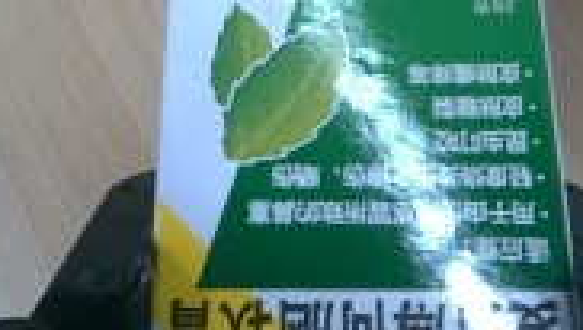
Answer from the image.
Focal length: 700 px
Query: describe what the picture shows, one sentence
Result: A green, white and yellow medicine box with Chinese text and a leaf picture appears upside down in front of dark gripper parts, with a light wood-look surface behind it.
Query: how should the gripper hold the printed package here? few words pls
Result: Gently, so it doesn't crush
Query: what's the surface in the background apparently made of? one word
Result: Wood
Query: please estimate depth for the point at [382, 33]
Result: About 91 mm.
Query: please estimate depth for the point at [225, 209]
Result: About 84 mm.
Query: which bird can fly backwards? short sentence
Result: Hummingbirds can fly backwards.
